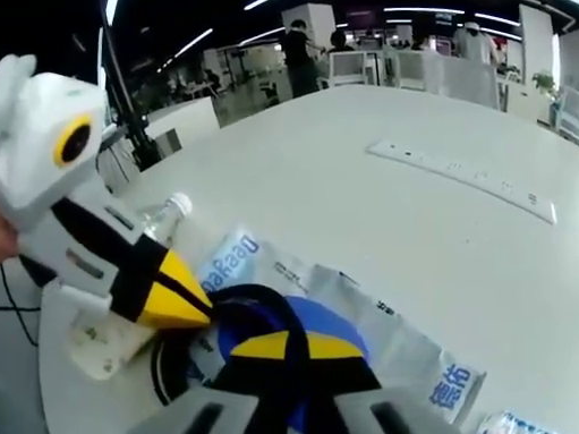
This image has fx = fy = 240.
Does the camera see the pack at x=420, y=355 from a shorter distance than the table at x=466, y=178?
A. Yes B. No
A. Yes
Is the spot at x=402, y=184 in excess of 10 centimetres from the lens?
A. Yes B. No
A. Yes
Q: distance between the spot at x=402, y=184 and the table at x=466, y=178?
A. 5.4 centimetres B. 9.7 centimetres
B. 9.7 centimetres
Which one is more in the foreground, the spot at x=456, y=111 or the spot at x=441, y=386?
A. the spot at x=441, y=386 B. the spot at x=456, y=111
A. the spot at x=441, y=386
